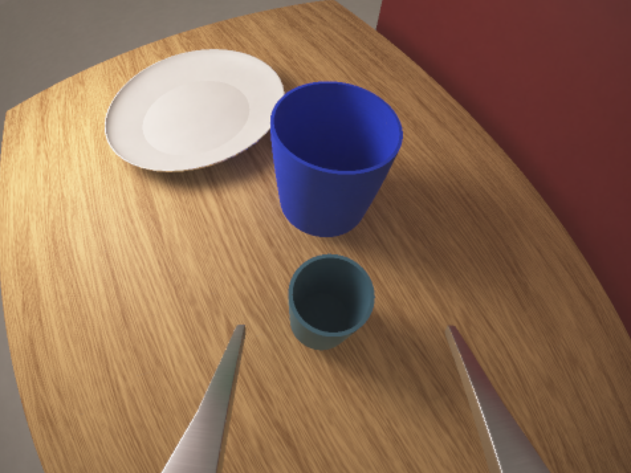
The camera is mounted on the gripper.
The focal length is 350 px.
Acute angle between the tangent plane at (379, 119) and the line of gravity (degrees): 3
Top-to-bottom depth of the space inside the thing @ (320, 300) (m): 0.090
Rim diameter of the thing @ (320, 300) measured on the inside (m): 0.067
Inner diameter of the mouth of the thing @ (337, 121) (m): 0.124
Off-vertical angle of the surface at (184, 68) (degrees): 61
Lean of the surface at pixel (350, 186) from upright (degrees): 3
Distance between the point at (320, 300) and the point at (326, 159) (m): 0.191
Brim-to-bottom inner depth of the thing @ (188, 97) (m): 0.033
